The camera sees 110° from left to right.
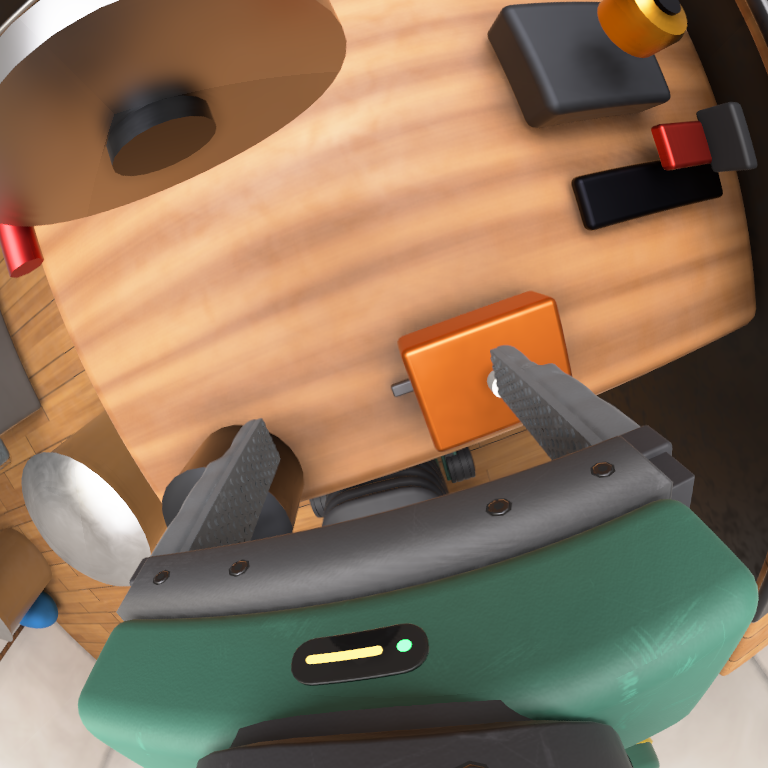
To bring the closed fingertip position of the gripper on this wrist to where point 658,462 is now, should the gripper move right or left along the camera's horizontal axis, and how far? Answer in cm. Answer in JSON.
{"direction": "right", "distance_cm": 6.3}

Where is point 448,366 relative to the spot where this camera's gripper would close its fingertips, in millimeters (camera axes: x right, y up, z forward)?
(43, 22, 66)

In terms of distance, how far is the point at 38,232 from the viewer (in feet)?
0.810

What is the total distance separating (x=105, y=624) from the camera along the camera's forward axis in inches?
61.19

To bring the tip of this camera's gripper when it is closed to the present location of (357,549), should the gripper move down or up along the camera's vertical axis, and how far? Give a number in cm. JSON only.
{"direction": "down", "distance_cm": 1.8}

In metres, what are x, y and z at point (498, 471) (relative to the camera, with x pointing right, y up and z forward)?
(0.375, -0.287, 1.251)

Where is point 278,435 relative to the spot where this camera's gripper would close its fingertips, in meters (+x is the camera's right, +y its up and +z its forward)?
(-0.085, -0.032, 0.134)

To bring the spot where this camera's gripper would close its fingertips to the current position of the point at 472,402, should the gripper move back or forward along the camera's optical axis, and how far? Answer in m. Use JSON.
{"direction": "forward", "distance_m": 0.075}

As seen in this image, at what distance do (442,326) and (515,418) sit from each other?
0.081 m

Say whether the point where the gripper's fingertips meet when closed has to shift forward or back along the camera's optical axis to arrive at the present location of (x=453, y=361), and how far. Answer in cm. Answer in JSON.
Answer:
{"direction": "forward", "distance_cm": 6.5}

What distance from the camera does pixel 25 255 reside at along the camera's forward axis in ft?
0.328

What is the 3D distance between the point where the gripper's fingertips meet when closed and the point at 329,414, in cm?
13.6

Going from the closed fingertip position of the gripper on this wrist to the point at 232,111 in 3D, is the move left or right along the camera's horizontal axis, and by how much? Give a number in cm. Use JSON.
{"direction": "left", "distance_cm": 5.1}

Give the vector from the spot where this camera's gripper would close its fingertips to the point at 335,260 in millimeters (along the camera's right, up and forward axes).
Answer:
(-33, 99, 89)

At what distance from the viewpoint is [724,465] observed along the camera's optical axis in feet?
1.486

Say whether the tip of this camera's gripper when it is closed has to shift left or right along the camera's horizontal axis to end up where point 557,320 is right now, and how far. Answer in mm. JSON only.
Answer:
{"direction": "right", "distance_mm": 116}

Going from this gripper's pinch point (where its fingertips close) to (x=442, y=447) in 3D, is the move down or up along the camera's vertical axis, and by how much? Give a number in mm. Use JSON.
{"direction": "down", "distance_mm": 33}

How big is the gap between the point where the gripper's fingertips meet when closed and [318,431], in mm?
146

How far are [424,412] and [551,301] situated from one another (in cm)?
11.2
